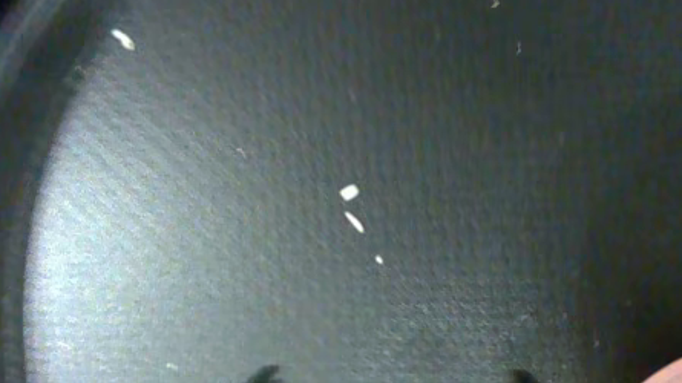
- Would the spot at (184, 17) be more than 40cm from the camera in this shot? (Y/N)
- N
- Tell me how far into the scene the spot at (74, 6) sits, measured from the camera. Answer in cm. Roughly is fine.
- 19cm
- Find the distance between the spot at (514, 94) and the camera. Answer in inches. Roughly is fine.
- 6in
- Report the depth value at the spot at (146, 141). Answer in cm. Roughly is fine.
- 19cm
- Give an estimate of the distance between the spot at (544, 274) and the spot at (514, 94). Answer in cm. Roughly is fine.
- 6cm
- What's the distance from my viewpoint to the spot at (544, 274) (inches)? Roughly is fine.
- 6in
